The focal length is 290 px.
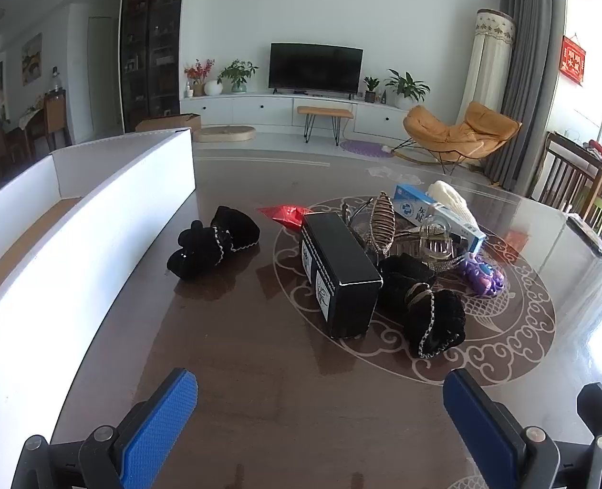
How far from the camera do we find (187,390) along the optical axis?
0.313 ft

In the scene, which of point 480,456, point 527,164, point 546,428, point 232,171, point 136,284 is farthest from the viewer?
point 527,164

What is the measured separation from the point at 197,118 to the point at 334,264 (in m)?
3.010

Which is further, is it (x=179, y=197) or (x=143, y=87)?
(x=143, y=87)

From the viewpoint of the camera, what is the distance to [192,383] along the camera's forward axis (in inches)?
3.96

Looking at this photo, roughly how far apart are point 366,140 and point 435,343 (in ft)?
9.280

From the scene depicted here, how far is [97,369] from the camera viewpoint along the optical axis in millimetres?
180

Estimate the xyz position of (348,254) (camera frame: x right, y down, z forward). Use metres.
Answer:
(0.036, 0.007, 0.220)

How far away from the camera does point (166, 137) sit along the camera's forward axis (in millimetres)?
374

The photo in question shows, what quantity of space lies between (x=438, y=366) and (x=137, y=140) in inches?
18.61

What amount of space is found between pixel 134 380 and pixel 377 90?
120.93 inches

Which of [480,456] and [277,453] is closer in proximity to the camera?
[480,456]

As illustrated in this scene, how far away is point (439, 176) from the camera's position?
23.27 inches

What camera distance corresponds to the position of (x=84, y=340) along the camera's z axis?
190 mm

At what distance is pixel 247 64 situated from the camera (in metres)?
2.595

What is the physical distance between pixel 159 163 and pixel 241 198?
14.0cm

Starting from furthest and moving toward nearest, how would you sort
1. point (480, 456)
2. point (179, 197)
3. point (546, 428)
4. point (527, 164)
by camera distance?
point (527, 164) > point (179, 197) > point (546, 428) > point (480, 456)

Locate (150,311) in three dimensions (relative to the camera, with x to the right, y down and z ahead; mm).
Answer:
(-138, 57, 237)

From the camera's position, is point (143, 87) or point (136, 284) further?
point (143, 87)

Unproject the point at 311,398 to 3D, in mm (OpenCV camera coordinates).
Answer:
(7, 105, 182)

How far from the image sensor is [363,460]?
0.144 meters

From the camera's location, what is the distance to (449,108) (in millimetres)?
2532

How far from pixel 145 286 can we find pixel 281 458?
0.681 feet
